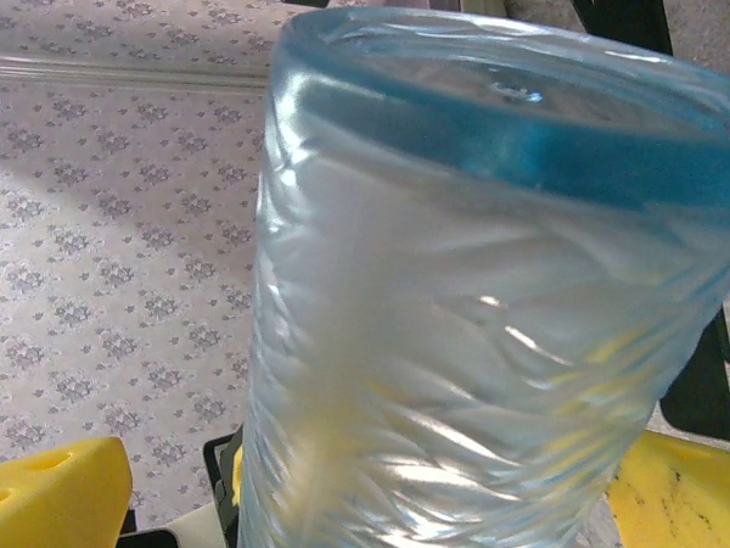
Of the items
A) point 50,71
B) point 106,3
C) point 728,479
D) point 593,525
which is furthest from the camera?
point 50,71

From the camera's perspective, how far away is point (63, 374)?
2.338ft

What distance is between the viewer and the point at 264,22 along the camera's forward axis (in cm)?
77.1

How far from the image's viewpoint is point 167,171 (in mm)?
824

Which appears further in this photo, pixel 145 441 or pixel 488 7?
pixel 145 441

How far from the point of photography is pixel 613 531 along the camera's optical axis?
36.5 centimetres

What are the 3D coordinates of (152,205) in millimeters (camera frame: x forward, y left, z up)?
(805, 363, 117)

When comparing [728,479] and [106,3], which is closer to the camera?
[728,479]

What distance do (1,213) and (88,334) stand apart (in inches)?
9.16

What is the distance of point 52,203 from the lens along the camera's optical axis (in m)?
0.758

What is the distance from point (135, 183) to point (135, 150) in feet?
0.197

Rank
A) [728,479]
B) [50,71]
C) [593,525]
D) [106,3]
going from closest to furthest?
[728,479]
[593,525]
[106,3]
[50,71]

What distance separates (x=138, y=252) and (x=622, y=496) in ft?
2.684

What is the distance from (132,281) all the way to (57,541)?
0.775m

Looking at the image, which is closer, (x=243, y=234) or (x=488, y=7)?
(x=488, y=7)

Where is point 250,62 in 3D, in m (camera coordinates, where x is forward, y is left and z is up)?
(0.866, 0.211, 0.387)

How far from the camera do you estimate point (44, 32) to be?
72.6 cm

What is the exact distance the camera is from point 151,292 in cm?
77.6

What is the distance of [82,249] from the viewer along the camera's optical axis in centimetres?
75.7

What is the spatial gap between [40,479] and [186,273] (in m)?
0.771

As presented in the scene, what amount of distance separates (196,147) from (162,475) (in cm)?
55.2

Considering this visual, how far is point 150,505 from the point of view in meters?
0.713

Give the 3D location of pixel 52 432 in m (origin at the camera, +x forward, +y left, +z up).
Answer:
(0.692, 0.463, -0.236)
